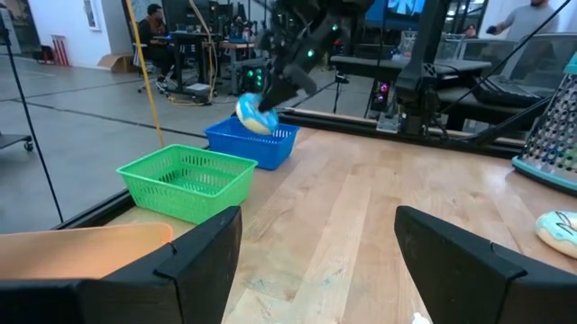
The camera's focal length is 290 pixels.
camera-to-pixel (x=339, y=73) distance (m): 1.3
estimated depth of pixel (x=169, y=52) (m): 3.8
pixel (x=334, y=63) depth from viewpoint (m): 1.2
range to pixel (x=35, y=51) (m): 4.9
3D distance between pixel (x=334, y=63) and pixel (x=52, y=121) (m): 3.3
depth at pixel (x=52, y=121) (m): 3.1
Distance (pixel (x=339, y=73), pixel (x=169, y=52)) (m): 3.3
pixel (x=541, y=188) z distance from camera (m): 0.5
